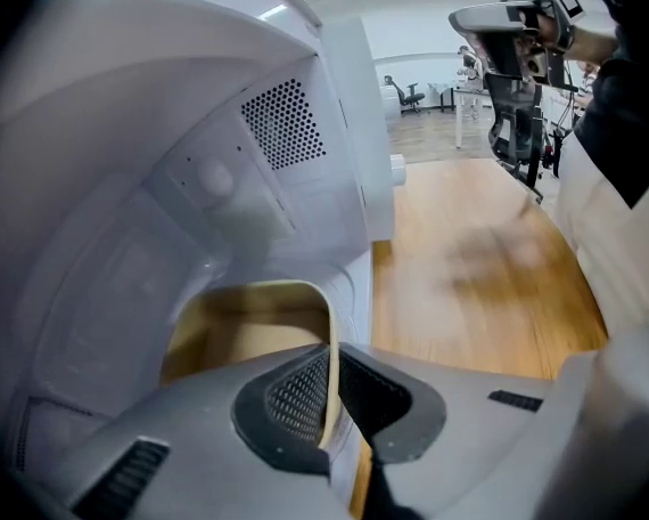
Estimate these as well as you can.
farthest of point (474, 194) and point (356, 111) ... point (474, 194)
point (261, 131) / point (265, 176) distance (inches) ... 1.6
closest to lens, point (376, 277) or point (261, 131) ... point (261, 131)
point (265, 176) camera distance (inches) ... 5.8
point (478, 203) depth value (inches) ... 9.0
